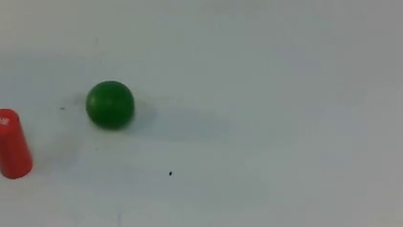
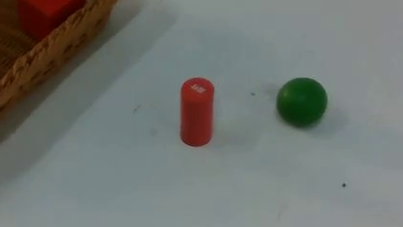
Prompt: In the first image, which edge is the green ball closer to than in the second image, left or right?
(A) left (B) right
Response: A

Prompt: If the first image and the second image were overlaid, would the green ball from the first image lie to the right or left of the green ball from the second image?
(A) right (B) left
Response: B

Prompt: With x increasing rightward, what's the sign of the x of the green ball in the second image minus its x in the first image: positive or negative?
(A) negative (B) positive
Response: B

